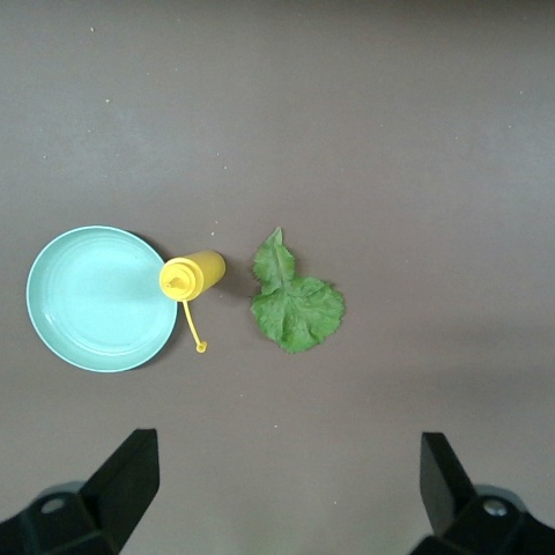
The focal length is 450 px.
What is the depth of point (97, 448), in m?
0.649
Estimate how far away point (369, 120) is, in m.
0.592
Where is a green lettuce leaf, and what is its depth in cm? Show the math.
Location: (298, 311)
Edges: (254, 261), (324, 338)
Apparent span = √((324 − 254)² + (338 − 261)²) = 104 px
Actual span ≈ 14.4 cm
Depth = focal length × actual span ÷ apparent span = 450 × 14.4 ÷ 104 = 62.3 cm
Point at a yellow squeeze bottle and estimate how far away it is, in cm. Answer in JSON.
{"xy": [187, 276], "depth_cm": 46.4}
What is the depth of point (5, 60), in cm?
56.7
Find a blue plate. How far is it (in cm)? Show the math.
Location: (101, 311)
Edges: (77, 229), (122, 370)
Apparent span = √((122 − 77)² + (370 − 229)²) = 148 px
Actual span ≈ 19.8 cm
Depth = focal length × actual span ÷ apparent span = 450 × 19.8 ÷ 148 = 60.2 cm
